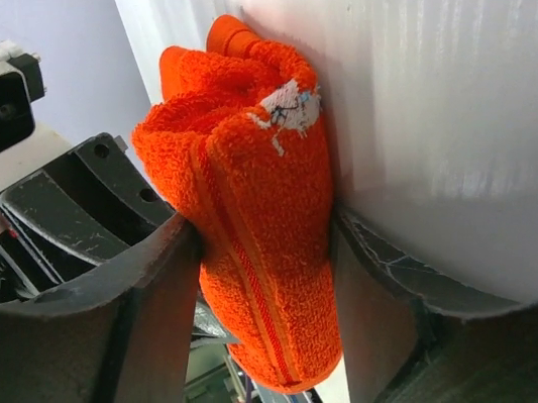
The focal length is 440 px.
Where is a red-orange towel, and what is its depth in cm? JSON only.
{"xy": [231, 145], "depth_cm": 11.0}
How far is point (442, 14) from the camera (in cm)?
7.5
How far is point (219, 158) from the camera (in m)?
0.111
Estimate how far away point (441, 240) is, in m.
0.100
